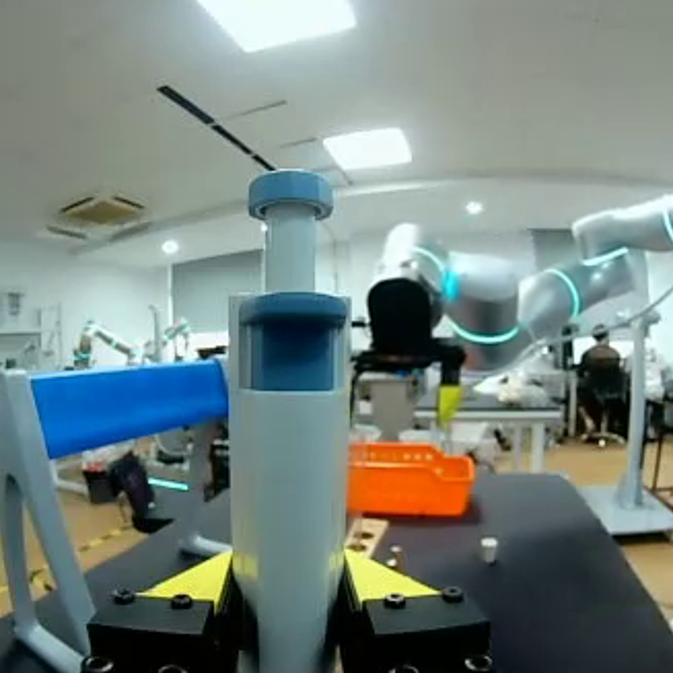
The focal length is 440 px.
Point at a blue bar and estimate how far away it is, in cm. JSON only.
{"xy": [101, 406], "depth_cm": 35.5}
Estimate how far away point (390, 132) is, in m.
2.71
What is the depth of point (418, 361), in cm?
45.0
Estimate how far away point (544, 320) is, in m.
0.61
